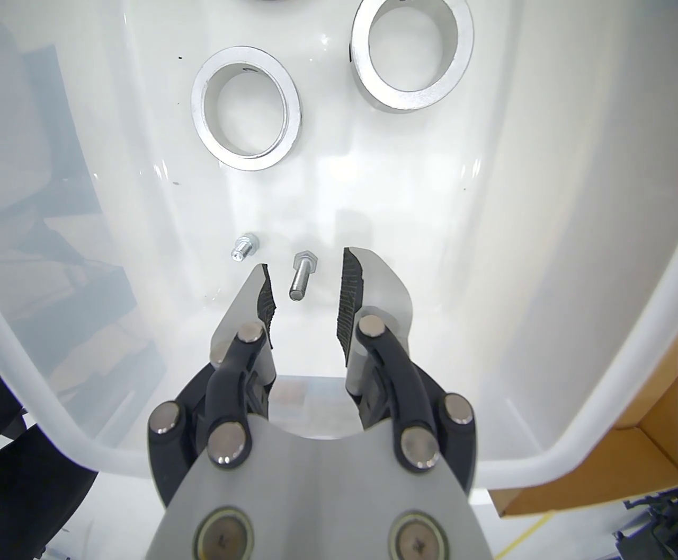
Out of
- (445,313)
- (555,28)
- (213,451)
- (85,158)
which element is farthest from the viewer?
(445,313)

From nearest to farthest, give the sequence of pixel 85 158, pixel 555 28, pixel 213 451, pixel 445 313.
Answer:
pixel 213 451
pixel 555 28
pixel 85 158
pixel 445 313

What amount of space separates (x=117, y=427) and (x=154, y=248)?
9.7 centimetres

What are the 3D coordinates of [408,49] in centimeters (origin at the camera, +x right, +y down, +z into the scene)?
(3.7, -10.0, 11.0)

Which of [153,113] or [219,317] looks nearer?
[153,113]

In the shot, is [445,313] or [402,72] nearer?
[402,72]

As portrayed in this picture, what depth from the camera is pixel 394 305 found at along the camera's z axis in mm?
97

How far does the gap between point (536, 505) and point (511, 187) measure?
24.1 centimetres

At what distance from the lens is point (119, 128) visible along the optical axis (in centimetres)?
12.6

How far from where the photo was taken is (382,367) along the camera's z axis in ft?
0.247

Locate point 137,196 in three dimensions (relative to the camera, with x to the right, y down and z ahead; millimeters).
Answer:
(-107, -41, 142)

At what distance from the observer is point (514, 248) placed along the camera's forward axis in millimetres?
153

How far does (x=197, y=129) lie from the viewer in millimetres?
115

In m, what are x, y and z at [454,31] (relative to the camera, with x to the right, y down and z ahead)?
(0.052, -0.097, 0.097)

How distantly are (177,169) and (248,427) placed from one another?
134 mm

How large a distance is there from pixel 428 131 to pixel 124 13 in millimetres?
151

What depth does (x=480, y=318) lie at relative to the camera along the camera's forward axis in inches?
6.94

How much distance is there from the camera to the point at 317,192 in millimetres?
141

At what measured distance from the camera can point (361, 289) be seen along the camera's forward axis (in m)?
0.102

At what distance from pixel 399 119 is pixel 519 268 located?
120mm

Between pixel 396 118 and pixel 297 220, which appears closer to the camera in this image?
pixel 396 118

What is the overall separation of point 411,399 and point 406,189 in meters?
0.109

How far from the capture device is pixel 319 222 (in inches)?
5.83
